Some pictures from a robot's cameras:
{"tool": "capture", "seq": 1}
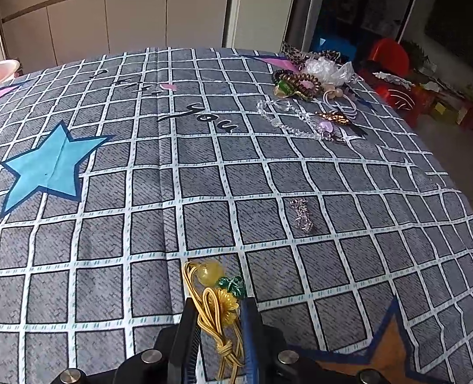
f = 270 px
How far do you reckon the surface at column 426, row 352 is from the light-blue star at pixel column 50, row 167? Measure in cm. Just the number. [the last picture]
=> 36.7
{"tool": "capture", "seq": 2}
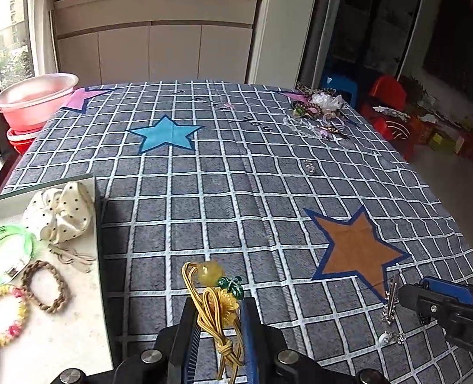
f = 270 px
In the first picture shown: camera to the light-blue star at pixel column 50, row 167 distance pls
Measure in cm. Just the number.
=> 21.0
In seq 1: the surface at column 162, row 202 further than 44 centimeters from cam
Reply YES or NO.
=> NO
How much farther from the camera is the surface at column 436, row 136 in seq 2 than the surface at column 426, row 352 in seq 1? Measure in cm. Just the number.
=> 201.9
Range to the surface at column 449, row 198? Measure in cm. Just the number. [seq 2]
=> 154.4
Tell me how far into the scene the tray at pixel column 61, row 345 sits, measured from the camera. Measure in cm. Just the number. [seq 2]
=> 15.9
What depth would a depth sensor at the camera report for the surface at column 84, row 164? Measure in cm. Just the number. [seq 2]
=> 34.6
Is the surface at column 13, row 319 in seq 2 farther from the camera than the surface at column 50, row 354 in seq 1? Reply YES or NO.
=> YES
